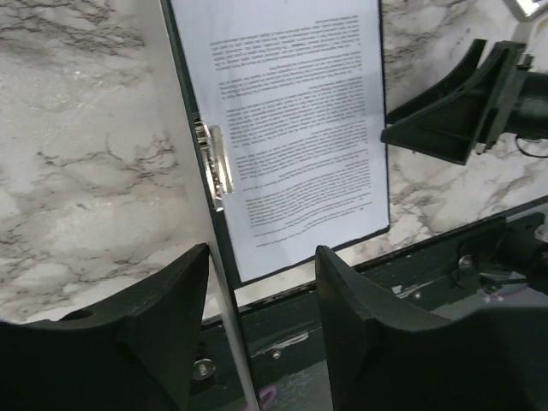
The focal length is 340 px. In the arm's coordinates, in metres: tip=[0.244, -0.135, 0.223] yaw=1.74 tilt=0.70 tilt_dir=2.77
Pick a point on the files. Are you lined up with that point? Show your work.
Files: pixel (291, 120)
Where the gripper would land if lowered straight down: (186, 172)
Offset right in the image ~ 0.112 m
Offset up in the image ~ 0.049 m
Image right, in the arm's axes = (cos(yaw), sin(yaw)) = (cos(1.74), sin(1.74)) = (-0.168, 0.986)
Image up, in the arm's axes = (-sin(yaw), cos(yaw)) = (-0.986, -0.168)
Move = offset right * image right + offset up * image up = 0.112 * (-0.168, 0.986) + 0.049 * (-0.986, -0.168) = (-0.067, 0.102) m
Goal = tip + move = (0.244, -0.135) + (-0.067, 0.102) = (0.177, -0.033) m
Length of the move = sqrt((-0.067)**2 + 0.102**2) = 0.122 m
Lined up (within 0.02 m)? 0.122 >= 0.02, so no
